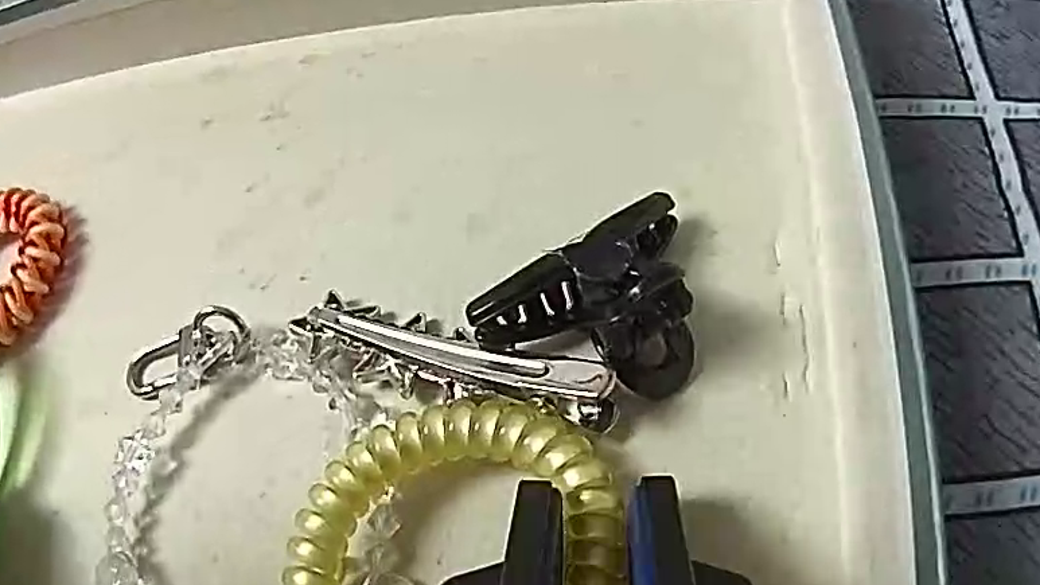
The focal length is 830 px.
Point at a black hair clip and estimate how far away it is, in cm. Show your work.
Position in the image: (606, 288)
Edge pixels: (561, 248), (650, 399)
Apparent size = sqrt((650 - 561)^2 + (399 - 248)^2) = 175 px
Physical size ≈ 2.9 cm
Distance from the camera = focal length * physical size / apparent size = 830 * 2.9 / 175 = 13.8 cm
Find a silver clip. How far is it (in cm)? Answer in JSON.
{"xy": [576, 386], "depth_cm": 13.6}
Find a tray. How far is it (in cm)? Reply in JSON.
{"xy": [366, 106], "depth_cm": 18.7}
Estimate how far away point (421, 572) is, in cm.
13.0
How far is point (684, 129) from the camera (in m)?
0.17
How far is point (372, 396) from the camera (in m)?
0.15
